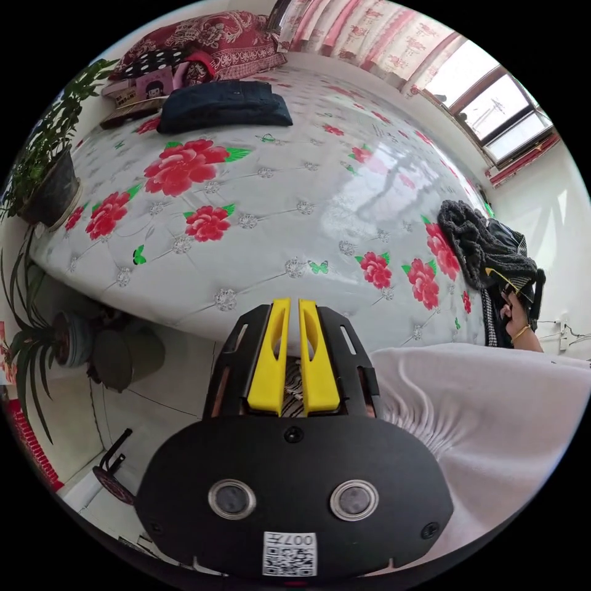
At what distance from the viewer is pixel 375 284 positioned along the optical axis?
1.152 feet

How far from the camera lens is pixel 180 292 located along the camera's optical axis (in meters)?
0.248

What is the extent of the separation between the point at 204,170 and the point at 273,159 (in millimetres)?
172

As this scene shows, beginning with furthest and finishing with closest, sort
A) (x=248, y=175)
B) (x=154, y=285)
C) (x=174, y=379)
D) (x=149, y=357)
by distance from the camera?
(x=174, y=379), (x=149, y=357), (x=248, y=175), (x=154, y=285)

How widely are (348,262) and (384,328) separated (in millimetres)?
158

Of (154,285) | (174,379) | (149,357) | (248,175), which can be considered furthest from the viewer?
(174,379)

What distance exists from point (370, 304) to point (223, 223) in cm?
33.2

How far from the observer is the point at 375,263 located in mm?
365

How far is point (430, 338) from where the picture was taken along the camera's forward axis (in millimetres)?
367

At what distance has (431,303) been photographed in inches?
15.59

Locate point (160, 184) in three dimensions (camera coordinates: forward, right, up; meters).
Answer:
(0.268, -0.316, 0.264)

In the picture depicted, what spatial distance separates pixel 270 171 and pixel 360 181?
0.264 metres

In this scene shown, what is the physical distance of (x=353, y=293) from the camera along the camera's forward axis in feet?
1.082

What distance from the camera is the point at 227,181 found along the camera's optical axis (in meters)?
0.310

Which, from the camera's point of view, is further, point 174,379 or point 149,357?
point 174,379

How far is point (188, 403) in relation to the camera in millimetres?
907

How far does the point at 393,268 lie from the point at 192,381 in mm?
1257

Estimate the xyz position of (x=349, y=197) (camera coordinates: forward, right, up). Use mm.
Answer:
(389, 134, 263)

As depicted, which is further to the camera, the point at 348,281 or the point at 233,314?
the point at 348,281

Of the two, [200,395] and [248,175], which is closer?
[248,175]

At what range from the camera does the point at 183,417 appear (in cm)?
87.0

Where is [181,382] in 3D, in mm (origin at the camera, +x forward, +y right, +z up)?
(933, -780, -558)

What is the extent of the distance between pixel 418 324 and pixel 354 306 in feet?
0.666
